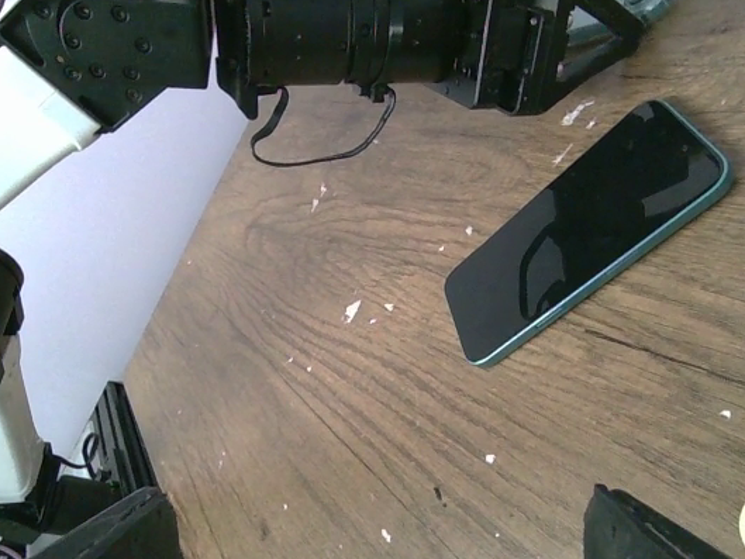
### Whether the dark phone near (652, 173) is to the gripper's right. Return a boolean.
true

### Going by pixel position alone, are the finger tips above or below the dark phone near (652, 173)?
below

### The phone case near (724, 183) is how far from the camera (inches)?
8.7 inches

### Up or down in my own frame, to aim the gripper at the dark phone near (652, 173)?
up

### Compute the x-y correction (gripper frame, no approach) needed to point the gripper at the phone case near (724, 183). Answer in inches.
right by 5.5 inches, up by 1.2 inches

